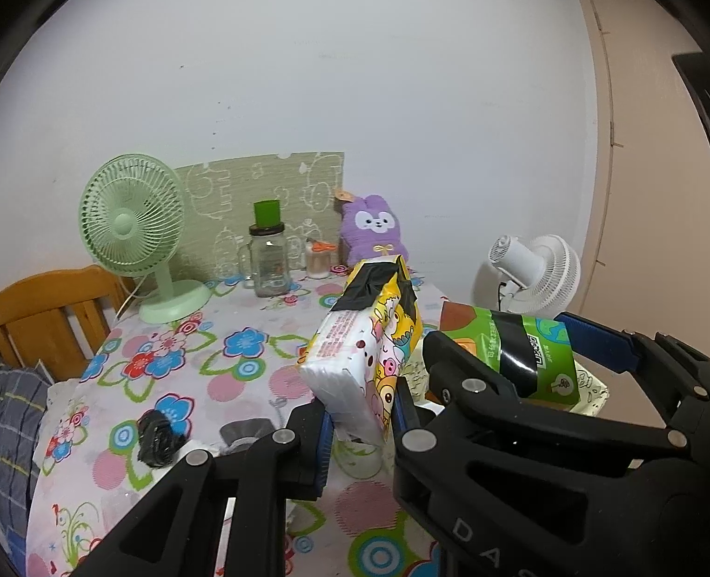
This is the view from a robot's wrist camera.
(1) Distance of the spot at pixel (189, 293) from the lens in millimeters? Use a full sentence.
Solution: The camera depth at the spot at pixel (189, 293) is 532 millimetres.
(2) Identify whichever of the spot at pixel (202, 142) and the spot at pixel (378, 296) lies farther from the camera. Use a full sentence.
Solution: When the spot at pixel (202, 142) and the spot at pixel (378, 296) are compared by camera distance, the farther is the spot at pixel (202, 142).
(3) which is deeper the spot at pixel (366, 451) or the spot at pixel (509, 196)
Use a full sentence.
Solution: In terms of distance to the camera, between the spot at pixel (366, 451) and the spot at pixel (509, 196) the larger belongs to the spot at pixel (509, 196).
